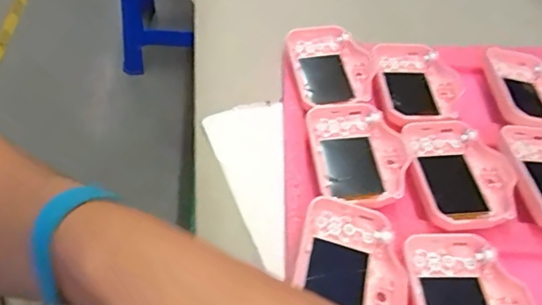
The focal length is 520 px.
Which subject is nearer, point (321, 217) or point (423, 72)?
point (321, 217)

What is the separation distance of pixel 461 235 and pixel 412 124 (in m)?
0.09

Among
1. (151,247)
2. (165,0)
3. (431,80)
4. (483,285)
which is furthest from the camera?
(165,0)

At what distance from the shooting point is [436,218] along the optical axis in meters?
0.31

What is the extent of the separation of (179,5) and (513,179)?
1430 mm

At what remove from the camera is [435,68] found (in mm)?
406

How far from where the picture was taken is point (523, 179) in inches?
12.80

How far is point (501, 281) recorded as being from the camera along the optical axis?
287mm

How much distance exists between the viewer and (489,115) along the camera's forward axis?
391 mm

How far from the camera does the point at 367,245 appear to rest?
0.996 feet

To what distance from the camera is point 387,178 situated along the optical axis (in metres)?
0.34

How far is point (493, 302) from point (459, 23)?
1.049 feet

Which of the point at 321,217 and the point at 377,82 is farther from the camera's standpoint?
the point at 377,82

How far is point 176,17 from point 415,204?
1.43 meters

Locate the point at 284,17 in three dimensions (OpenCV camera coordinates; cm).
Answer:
(1.3, -13.0, 49.7)

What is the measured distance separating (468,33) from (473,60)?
0.315 ft

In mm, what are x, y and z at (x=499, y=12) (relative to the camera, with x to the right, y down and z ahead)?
(224, -137, 507)

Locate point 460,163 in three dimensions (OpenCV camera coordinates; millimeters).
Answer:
(129, 7, 350)

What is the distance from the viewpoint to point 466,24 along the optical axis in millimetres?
511

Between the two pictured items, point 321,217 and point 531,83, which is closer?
point 321,217

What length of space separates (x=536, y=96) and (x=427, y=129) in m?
0.11

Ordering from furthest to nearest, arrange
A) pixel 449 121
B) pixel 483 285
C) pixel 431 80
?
pixel 431 80
pixel 449 121
pixel 483 285

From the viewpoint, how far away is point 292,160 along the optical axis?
1.159 ft
